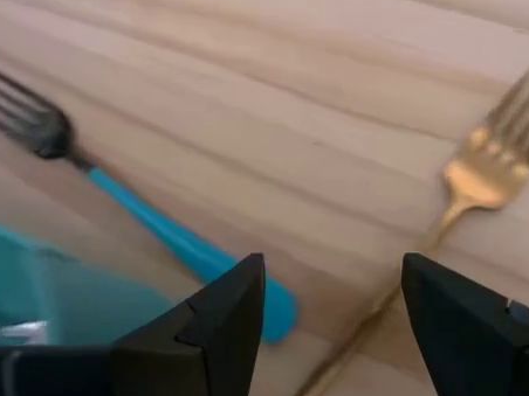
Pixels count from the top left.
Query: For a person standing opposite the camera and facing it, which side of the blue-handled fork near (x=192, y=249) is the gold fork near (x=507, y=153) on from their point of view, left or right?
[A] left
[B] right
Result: A
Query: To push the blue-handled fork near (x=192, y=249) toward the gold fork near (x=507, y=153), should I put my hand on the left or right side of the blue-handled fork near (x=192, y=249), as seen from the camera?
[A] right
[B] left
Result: B
